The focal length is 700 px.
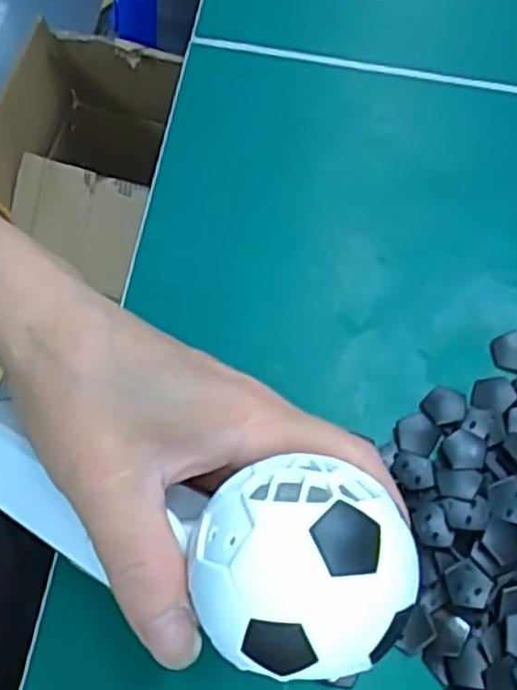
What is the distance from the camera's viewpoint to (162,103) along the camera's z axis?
1030 millimetres

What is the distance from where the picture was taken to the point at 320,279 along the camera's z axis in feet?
1.114

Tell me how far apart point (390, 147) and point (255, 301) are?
110mm

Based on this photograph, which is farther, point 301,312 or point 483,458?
point 301,312

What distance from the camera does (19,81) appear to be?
1105 millimetres

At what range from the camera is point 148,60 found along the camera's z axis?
3.153 feet

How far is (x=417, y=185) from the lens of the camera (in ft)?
1.190

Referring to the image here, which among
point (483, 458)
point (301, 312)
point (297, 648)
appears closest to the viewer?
point (297, 648)

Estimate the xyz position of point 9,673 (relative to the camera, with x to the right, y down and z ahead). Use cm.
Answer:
(-11.9, 15.7, 31.6)

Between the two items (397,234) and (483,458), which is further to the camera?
(397,234)

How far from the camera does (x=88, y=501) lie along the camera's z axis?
0.189 metres

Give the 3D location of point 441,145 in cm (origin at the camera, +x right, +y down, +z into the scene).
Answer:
(9.2, -9.9, 37.3)

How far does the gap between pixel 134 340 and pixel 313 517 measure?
7.8cm

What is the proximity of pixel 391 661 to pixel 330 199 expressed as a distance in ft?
0.735

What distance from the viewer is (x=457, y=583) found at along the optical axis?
26.3 centimetres

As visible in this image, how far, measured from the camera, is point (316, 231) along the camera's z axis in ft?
1.177

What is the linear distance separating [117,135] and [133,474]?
1036 millimetres

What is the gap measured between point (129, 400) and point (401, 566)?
3.44 inches

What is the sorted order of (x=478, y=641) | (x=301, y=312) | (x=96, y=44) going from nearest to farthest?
(x=478, y=641) < (x=301, y=312) < (x=96, y=44)

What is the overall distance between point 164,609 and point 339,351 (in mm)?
163

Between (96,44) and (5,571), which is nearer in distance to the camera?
(5,571)

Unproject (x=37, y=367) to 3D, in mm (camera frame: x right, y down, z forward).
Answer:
(-64, 7, 203)

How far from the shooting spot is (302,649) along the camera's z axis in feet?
0.545
